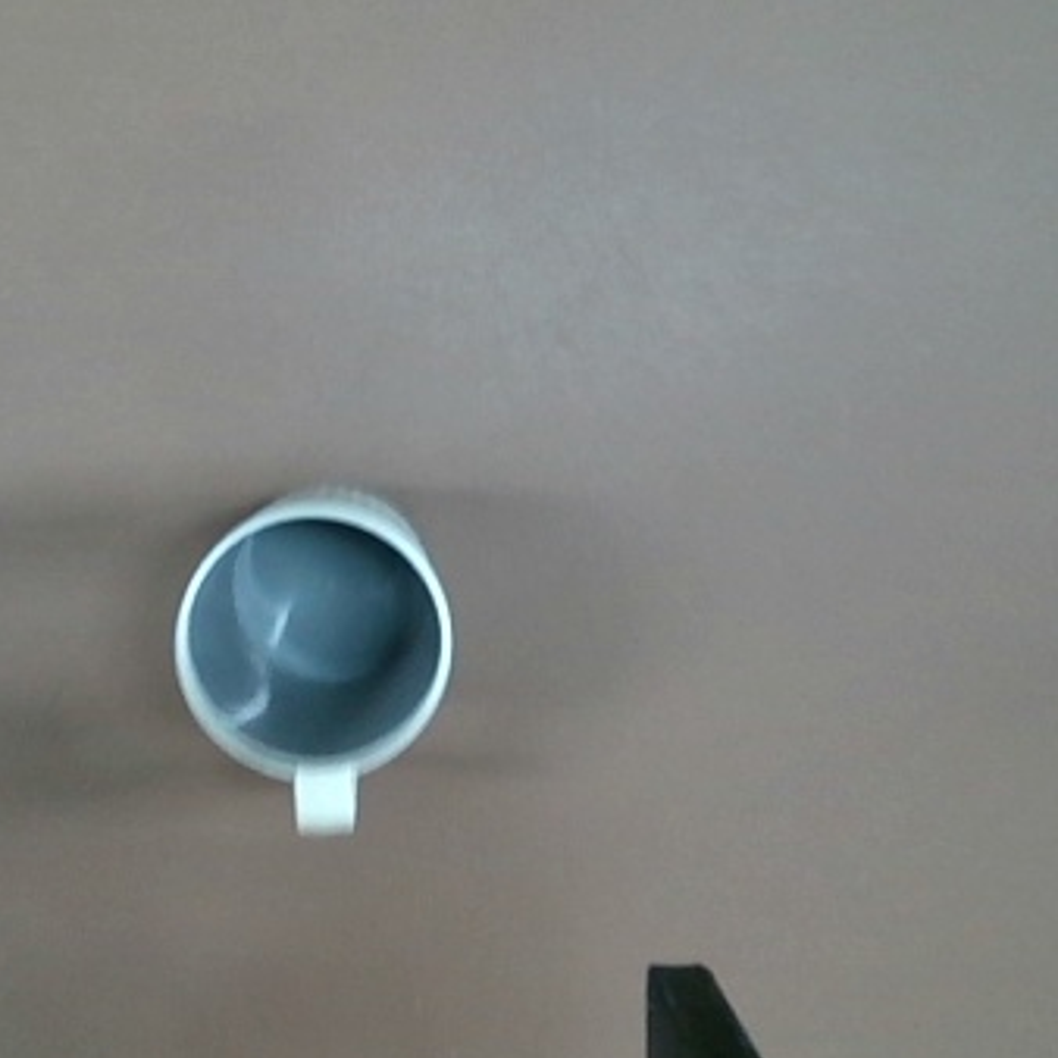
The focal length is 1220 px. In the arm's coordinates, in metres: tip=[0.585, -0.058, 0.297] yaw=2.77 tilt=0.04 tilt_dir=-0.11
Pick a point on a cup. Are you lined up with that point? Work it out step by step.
Cup: at (311, 624)
Where the gripper would land: (365, 611)
Error right in the image: about -0.020 m
Error up in the image: about -0.004 m
Image right, in the arm's axes = (cos(yaw), sin(yaw)) = (cos(2.77), sin(2.77)) = (-0.932, 0.363)
Image up, in the arm's axes = (-sin(yaw), cos(yaw)) = (-0.363, -0.932)
Move = error right * image right + error up * image up = -0.020 * (-0.932, 0.363) + (-0.004) * (-0.363, -0.932) = (0.020, -0.004) m
New position = tip + move = (0.585, -0.058) + (0.020, -0.004) = (0.605, -0.062) m
Distance to move = sqrt(0.020^2 + (-0.004)^2) = 0.02040 m
Lined up (within 0.02 m)? 0.02040 >= 0.02, so no
